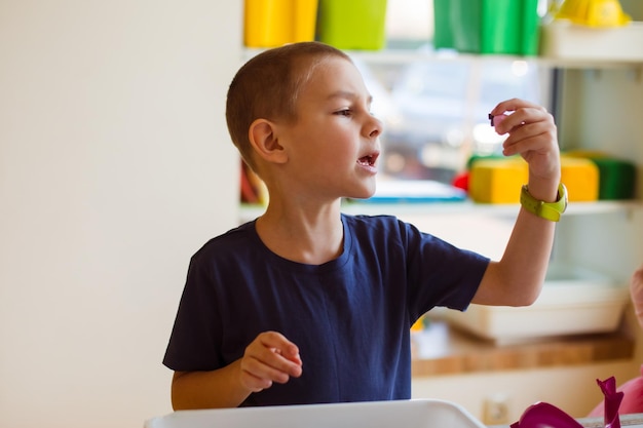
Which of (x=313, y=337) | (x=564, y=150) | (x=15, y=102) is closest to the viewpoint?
(x=313, y=337)

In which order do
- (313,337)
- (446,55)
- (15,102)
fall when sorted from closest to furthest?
(313,337), (15,102), (446,55)

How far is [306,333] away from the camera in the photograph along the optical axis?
111 centimetres

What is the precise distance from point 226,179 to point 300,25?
416 mm

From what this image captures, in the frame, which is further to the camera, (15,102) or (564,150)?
(564,150)

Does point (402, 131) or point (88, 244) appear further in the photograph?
point (402, 131)

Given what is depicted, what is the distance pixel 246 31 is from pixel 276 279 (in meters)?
1.22

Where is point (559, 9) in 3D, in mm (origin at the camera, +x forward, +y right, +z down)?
(2463, 638, -549)

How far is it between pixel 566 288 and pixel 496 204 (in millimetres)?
325

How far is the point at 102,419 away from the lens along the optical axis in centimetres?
220

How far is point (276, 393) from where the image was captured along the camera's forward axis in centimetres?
110

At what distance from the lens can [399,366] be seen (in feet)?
3.90

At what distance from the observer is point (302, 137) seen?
1151 mm

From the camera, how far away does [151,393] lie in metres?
2.22

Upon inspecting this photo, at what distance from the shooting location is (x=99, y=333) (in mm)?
2178

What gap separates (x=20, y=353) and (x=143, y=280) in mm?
327

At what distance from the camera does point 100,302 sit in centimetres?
217

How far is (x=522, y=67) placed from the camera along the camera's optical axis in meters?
2.88

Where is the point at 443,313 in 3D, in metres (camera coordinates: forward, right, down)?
(2.85, 0.38, 0.31)

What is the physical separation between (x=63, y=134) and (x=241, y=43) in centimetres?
47

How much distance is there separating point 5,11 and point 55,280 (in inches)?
24.3

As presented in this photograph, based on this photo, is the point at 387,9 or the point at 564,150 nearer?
the point at 387,9

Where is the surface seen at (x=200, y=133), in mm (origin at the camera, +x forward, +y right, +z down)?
(2186, -287, -191)
